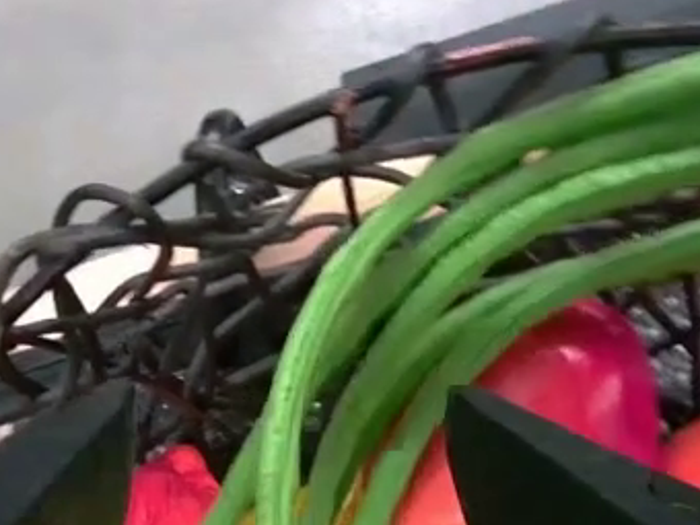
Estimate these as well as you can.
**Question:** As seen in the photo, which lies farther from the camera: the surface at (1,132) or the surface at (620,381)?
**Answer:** Ranking the surface at (1,132) and the surface at (620,381) by depth, the farther comes out as the surface at (1,132).

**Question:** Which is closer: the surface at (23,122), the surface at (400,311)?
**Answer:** Checking the surface at (23,122) against the surface at (400,311), the one with less depth is the surface at (400,311).

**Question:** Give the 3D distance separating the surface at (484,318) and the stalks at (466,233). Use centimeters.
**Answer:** The real-world distance between the surface at (484,318) and the stalks at (466,233) is approximately 2.1 cm.

